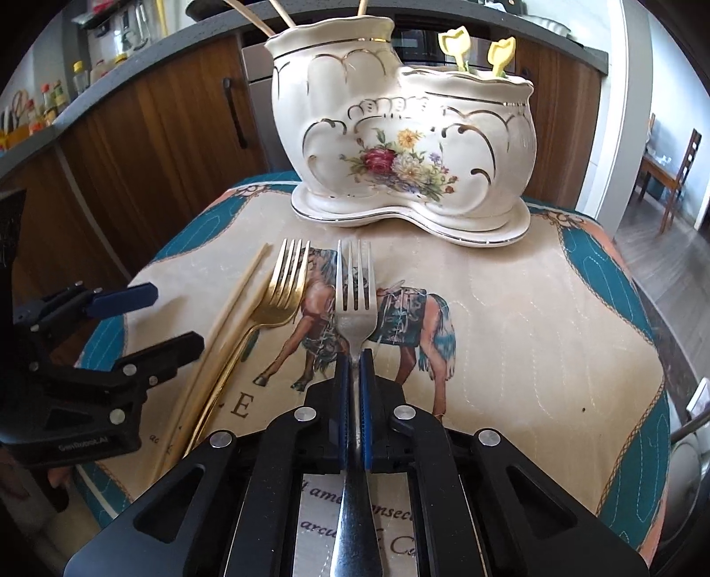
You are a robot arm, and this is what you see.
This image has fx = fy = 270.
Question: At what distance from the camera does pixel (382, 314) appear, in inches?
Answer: approximately 6.0 inches

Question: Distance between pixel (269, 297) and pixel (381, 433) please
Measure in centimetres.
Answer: approximately 12.1 centimetres

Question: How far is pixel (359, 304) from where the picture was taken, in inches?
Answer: approximately 5.8 inches

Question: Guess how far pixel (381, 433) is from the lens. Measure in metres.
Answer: approximately 0.071 metres

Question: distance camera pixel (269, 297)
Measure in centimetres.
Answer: approximately 16.8 centimetres

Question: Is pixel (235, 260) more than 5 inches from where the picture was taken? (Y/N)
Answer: Y

